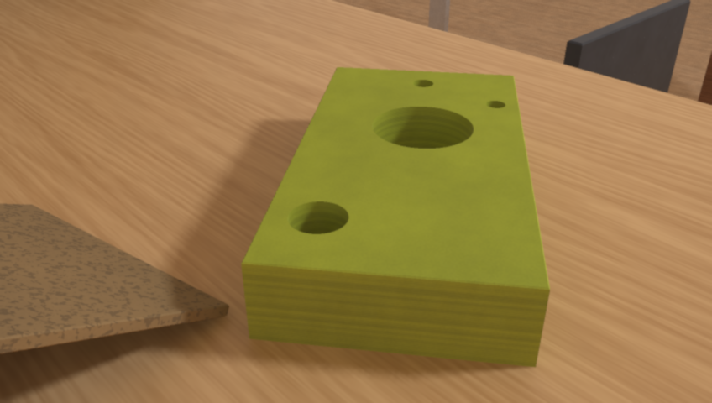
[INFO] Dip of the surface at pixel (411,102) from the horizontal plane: 0°
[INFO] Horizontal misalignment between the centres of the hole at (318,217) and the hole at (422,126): 0.10 m
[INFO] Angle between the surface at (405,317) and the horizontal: 90°
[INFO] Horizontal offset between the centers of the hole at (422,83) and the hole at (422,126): 0.06 m
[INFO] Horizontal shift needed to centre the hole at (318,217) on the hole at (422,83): 0.15 m
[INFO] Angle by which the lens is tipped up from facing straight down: 59°
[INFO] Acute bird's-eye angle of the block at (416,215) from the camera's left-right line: 82°
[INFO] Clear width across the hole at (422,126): 0.05 m
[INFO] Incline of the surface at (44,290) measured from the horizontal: 28°
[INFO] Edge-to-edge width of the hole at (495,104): 0.01 m
